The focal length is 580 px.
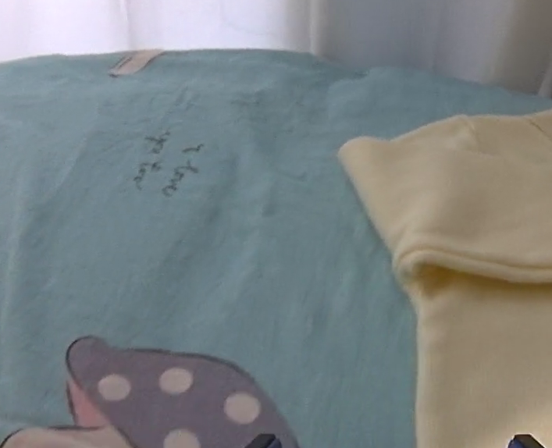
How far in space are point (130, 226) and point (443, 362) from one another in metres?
0.204

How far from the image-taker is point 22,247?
1.127ft

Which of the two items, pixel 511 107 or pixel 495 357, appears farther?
pixel 511 107

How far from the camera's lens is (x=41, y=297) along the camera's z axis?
0.306 metres

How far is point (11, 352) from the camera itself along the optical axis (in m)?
0.275

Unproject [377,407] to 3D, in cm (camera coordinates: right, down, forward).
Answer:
(4.2, 7.7, 23.5)

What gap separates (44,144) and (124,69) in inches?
5.60

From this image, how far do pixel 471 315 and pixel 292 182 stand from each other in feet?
0.510

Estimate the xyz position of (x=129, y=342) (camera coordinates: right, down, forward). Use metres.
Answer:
(-0.073, 0.055, 0.276)

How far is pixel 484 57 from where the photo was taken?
52.8 centimetres

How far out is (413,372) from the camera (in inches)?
9.76

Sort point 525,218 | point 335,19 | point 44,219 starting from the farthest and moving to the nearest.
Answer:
point 335,19 → point 44,219 → point 525,218

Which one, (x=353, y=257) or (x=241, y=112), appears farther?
(x=241, y=112)

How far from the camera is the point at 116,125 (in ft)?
1.508

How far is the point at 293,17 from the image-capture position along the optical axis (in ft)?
1.926

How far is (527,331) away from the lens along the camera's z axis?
10.10 inches

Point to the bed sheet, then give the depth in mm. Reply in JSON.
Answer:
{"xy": [94, 257], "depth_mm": 331}

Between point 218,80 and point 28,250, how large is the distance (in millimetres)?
240
